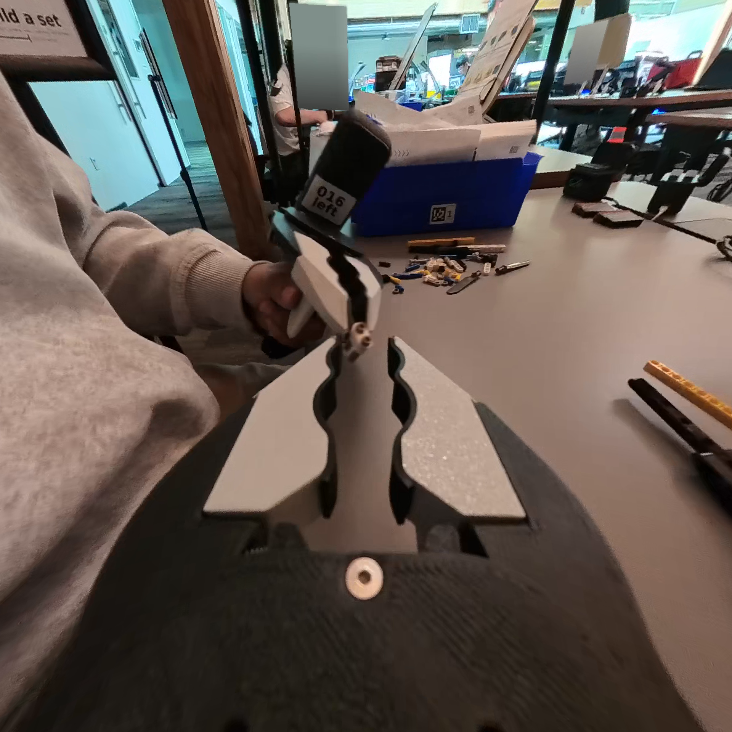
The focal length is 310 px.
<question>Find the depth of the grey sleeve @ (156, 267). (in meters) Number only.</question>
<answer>0.292</answer>
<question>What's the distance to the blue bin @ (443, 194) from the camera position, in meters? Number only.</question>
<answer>0.483</answer>
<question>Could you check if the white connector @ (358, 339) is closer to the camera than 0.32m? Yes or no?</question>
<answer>yes</answer>
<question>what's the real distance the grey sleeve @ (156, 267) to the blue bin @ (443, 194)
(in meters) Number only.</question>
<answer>0.413</answer>
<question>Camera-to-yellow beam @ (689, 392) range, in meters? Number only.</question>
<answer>0.209</answer>
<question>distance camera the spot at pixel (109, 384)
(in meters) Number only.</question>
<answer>0.158</answer>
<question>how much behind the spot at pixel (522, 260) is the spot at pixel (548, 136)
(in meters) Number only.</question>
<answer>3.283</answer>
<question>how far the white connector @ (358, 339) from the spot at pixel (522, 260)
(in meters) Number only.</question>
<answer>0.376</answer>
